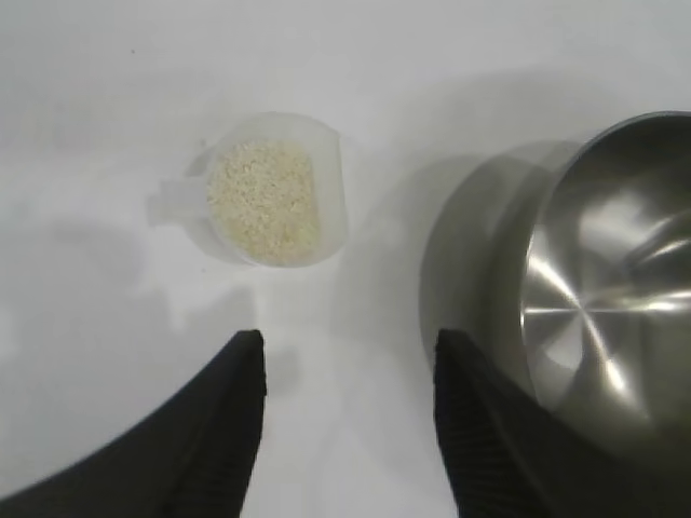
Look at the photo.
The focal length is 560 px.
Check whether the rice measures more than 5 inches from side to side. (Y/N)
N

